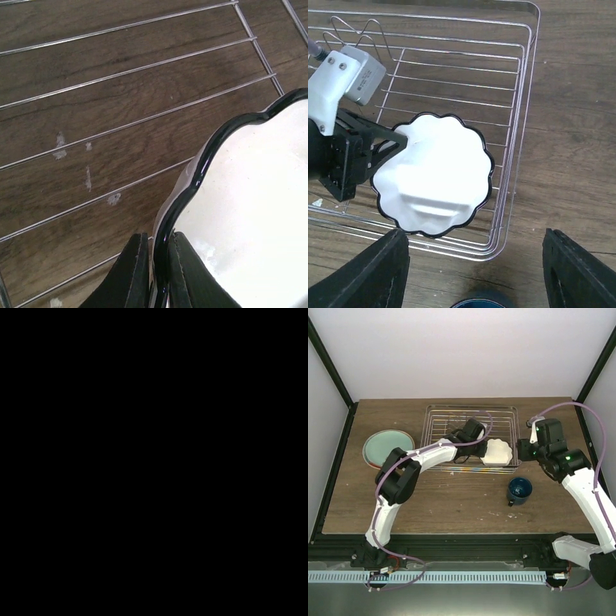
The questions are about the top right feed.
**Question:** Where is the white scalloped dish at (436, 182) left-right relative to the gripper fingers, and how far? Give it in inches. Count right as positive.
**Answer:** -1.9

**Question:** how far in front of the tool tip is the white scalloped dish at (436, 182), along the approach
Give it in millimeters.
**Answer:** 190

